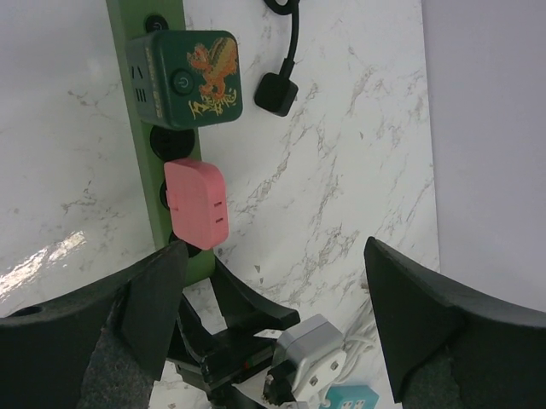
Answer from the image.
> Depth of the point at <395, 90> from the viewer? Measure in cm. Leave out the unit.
48.2
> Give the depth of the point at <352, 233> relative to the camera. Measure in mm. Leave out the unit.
513
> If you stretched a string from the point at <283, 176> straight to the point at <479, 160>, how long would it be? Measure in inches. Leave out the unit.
14.2
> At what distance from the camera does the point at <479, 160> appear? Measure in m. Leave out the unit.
0.545
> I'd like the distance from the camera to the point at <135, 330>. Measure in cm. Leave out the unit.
9.5
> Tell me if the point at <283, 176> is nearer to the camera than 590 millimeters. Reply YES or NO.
YES
